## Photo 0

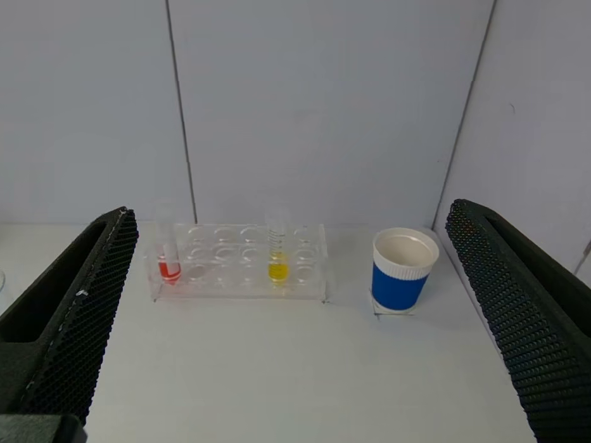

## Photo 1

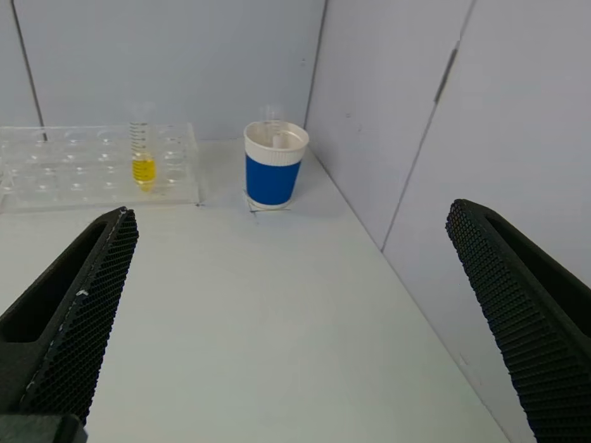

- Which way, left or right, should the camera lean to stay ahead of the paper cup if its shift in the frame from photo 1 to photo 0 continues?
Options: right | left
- right
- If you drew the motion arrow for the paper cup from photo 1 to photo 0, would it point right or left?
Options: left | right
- right
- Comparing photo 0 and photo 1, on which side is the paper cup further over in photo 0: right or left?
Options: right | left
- right
